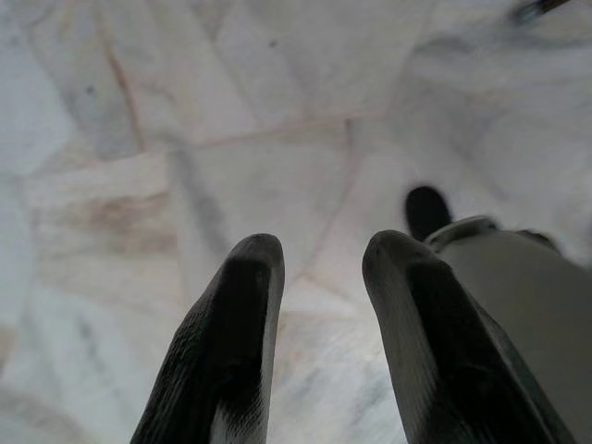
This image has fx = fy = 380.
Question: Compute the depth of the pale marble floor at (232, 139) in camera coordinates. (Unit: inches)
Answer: About 26.4 inches.

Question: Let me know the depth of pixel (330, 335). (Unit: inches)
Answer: I'd say 26.2 inches.

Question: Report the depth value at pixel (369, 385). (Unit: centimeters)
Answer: Estimated at 66.1 centimeters.

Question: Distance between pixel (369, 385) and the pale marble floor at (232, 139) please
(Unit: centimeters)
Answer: That's roughly 50.0 centimeters.

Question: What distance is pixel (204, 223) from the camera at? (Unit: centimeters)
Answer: The camera is 69.6 centimeters from pixel (204, 223).

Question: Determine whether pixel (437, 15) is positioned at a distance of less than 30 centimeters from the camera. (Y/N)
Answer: N.

